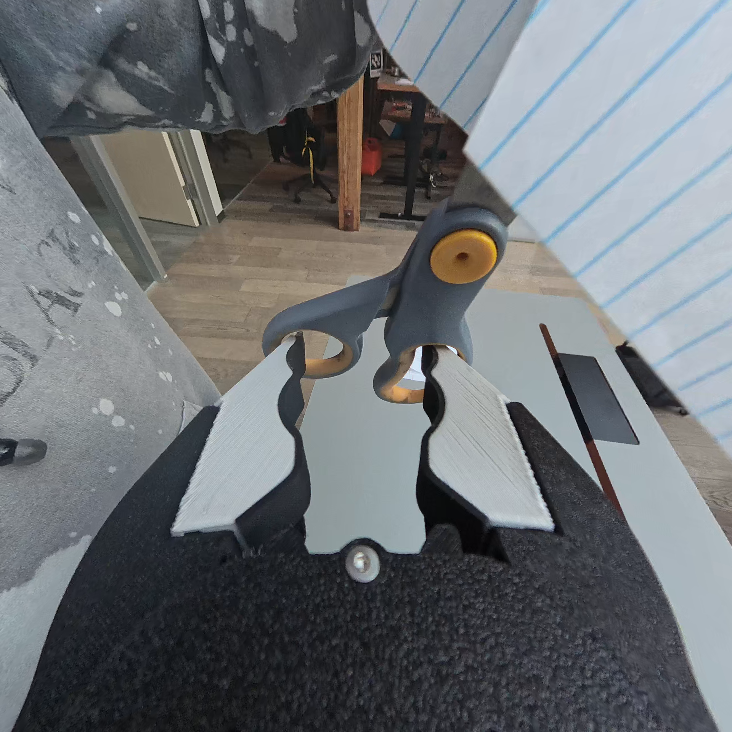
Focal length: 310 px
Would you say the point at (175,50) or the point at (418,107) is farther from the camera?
The point at (418,107)
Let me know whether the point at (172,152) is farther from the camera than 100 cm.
Yes
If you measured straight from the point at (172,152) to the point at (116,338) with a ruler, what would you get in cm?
316.1 cm
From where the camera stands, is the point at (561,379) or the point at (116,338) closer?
The point at (116,338)
